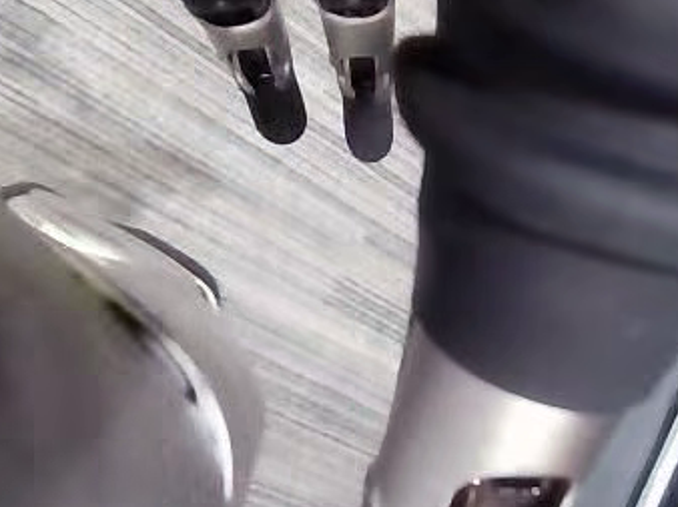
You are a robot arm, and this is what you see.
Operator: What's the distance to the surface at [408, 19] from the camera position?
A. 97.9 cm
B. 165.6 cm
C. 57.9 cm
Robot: C
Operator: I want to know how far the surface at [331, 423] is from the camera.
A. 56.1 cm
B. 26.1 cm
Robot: A
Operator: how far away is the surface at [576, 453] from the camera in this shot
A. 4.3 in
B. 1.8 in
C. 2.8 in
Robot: C
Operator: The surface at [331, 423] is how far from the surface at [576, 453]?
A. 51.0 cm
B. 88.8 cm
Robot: A
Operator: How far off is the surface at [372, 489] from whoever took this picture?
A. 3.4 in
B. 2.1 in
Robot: A
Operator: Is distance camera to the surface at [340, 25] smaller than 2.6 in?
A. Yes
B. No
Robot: B
